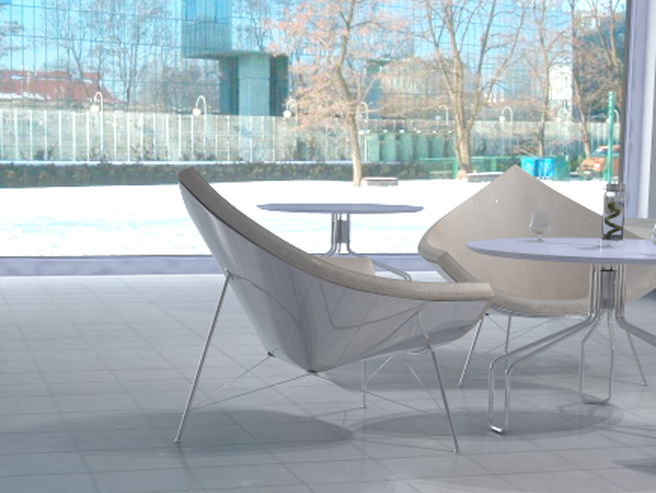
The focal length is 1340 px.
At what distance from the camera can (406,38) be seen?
420 inches

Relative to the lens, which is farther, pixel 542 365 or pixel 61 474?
pixel 542 365

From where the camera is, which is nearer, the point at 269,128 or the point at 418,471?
the point at 418,471

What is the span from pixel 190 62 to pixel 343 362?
22.7 feet

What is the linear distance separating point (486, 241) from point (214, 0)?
650cm

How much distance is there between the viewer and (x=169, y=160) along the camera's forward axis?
1021cm

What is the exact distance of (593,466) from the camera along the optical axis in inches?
137

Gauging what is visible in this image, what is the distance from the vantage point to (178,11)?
33.3ft

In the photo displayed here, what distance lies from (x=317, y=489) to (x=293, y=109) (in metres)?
7.45

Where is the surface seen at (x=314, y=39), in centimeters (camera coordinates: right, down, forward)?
(-11, -159, 1046)

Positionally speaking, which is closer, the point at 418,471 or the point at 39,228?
the point at 418,471

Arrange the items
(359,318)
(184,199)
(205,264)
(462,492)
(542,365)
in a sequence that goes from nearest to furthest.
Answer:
(462,492) < (359,318) < (184,199) < (542,365) < (205,264)

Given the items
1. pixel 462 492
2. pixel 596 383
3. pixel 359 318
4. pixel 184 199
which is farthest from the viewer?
pixel 596 383

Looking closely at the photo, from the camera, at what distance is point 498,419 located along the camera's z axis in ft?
13.4

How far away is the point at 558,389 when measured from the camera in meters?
4.61

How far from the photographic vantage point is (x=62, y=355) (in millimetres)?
5185

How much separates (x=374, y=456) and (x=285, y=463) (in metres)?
0.26

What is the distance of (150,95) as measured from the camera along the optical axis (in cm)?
1013

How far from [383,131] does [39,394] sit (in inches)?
261

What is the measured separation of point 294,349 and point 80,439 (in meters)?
0.66

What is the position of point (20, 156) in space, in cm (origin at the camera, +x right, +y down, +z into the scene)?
(-228, -67, 988)

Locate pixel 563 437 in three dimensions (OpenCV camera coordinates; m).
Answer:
(0.67, 0.55, 3.83)

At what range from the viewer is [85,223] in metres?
10.1
